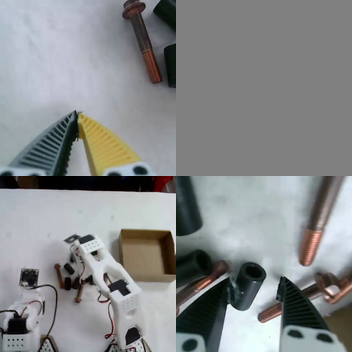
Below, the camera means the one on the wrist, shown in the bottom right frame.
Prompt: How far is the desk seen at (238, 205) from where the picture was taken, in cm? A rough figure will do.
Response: around 10 centimetres

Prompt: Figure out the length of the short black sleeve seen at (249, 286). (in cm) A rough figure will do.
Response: around 4 centimetres

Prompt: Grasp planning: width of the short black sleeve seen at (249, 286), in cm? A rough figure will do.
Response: around 2 centimetres

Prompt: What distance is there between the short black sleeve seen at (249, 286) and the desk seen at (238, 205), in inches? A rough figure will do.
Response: around 2 inches

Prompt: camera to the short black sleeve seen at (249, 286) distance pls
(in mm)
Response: around 123 millimetres

